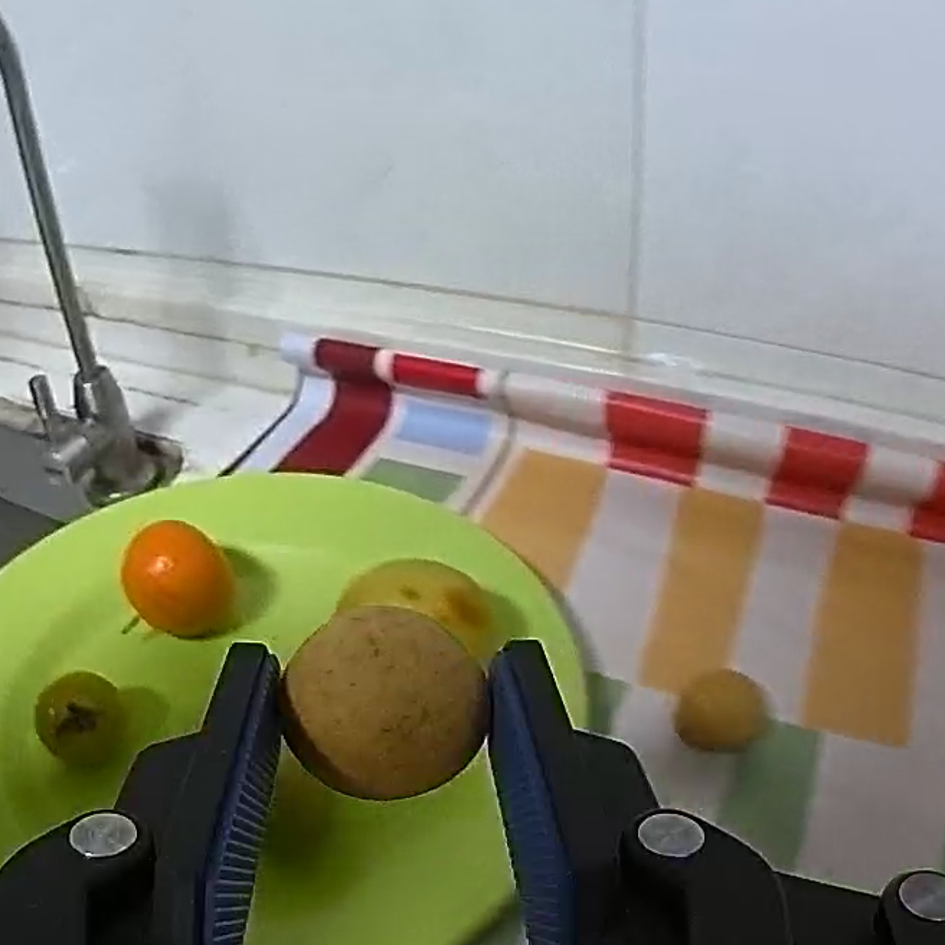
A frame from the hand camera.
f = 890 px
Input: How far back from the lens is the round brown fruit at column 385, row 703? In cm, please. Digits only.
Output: 10.6
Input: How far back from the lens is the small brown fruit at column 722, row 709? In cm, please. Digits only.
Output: 24.3
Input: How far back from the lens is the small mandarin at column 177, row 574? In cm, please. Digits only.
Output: 28.8
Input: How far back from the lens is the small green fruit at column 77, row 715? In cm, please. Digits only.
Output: 24.5
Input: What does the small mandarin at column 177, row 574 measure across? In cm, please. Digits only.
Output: 4.5
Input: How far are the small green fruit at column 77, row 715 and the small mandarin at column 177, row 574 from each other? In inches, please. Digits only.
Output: 2.4
